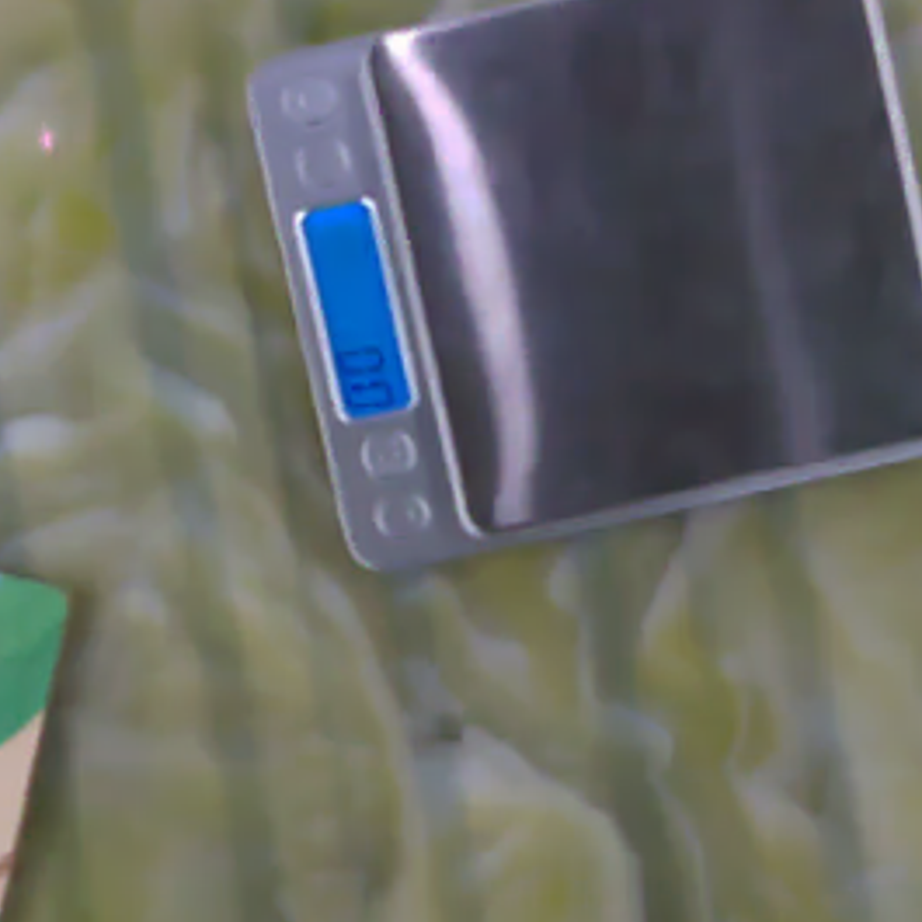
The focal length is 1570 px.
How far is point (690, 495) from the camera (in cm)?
32.0
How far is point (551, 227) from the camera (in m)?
0.317
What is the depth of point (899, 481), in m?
0.331
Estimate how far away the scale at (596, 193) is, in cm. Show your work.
Actual span ≈ 12.7 cm
Edges: (301, 322), (916, 187)
Span in the image = √((916 - 301)² + (322 - 187)²) = 630 px
Distance = focal length × actual span / span in the image = 1570 × 12.7 / 630 = 31.6 cm
